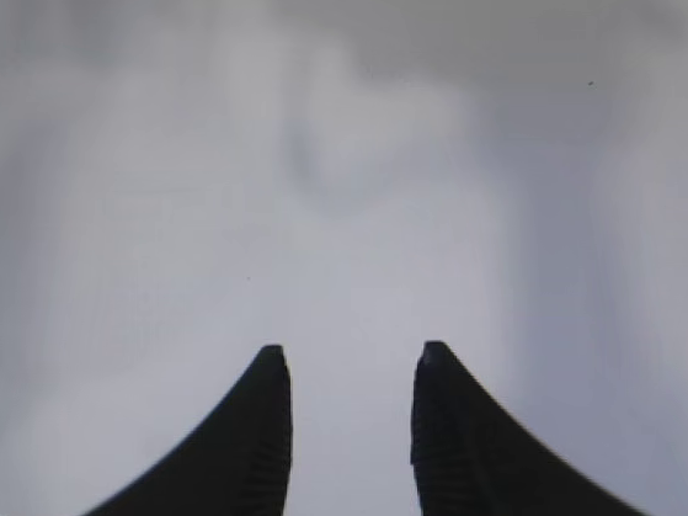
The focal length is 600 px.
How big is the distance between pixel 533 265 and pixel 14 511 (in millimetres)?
338

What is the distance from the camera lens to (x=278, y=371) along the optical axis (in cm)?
10.3

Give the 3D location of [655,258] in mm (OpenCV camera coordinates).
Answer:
(150, 0, 291)

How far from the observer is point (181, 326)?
1.099 ft

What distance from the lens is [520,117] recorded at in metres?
0.287

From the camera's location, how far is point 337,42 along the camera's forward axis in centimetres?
29.2

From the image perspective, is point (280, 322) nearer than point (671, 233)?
No

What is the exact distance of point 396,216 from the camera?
1.000 ft

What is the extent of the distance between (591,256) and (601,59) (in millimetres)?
93

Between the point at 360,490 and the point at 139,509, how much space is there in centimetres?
29.0

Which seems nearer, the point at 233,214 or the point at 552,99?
the point at 552,99

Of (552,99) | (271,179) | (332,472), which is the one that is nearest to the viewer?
(552,99)

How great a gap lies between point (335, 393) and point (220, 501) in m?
0.264

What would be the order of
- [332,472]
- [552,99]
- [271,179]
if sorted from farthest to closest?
[332,472] → [271,179] → [552,99]

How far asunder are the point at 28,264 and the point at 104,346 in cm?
6.2

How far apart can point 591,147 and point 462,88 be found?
0.067 m

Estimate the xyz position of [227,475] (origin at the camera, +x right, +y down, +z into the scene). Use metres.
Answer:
(-0.014, 0.026, 0.075)

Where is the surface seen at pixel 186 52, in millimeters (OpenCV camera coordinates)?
(-79, -104, 304)

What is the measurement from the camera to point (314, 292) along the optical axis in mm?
319

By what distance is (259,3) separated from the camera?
0.963 feet

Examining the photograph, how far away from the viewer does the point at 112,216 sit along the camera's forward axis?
1.075ft

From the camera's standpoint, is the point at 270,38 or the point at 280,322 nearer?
the point at 270,38

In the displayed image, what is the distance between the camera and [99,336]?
0.344 metres
